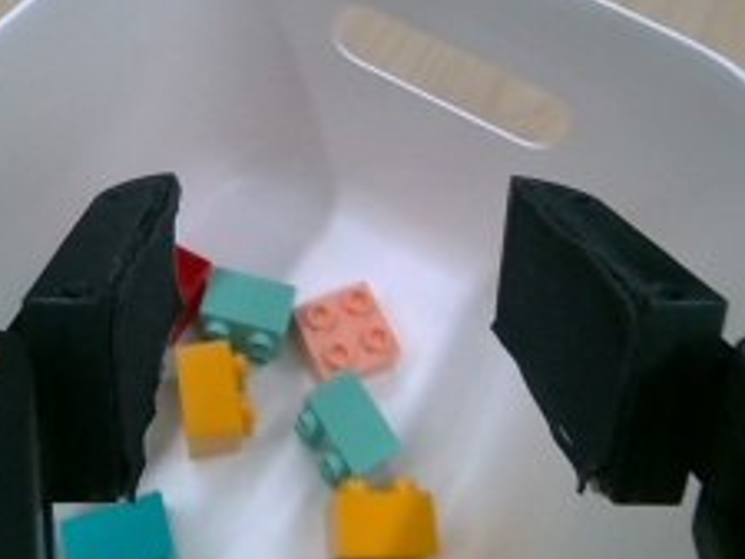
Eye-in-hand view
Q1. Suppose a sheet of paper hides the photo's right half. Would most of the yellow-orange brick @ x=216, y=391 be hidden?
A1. no

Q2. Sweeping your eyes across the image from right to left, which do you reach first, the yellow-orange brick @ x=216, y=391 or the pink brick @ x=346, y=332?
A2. the pink brick

